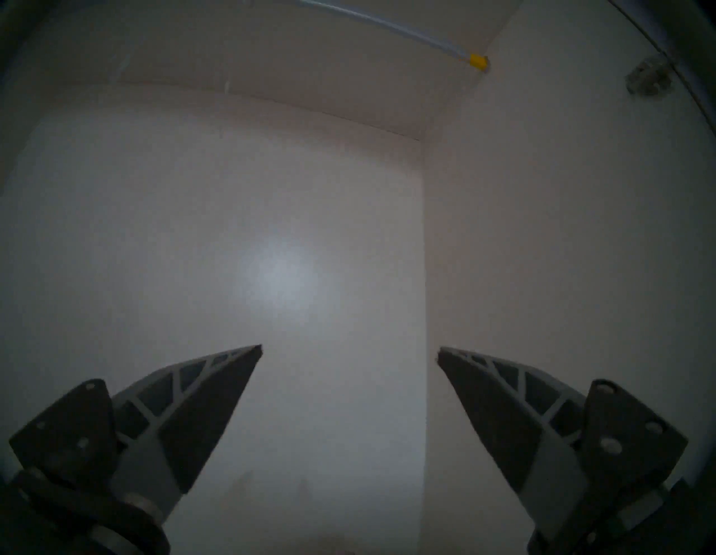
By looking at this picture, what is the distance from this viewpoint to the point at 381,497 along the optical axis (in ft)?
1.392

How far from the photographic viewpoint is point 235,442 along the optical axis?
0.390 meters

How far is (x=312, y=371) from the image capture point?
45.6cm

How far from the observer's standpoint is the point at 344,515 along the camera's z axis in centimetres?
39.9

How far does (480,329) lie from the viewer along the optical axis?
0.401m

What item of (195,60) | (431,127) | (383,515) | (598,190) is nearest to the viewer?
(598,190)

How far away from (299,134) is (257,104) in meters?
0.123

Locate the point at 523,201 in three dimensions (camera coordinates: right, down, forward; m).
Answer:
(0.233, -0.100, 0.354)

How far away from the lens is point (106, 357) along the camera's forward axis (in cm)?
36.7

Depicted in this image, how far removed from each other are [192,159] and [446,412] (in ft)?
2.178

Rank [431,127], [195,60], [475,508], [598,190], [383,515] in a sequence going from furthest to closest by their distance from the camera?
[431,127]
[195,60]
[383,515]
[475,508]
[598,190]

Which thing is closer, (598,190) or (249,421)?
(598,190)

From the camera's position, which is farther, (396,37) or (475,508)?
(396,37)

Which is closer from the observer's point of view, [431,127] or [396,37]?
[396,37]

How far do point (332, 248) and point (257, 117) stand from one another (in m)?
0.345

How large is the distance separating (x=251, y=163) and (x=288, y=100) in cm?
18.4

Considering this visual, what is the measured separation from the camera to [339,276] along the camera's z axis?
1.707ft

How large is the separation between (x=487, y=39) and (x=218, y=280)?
649mm

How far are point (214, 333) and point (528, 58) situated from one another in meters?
0.664

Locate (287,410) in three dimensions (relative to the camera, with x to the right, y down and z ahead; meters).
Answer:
(-0.108, 0.222, 0.427)

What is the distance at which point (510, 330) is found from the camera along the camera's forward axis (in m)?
0.347

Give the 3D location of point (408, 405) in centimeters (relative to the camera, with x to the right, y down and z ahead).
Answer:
(10.0, 24.3, 48.7)

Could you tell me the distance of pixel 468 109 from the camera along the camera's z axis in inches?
19.66
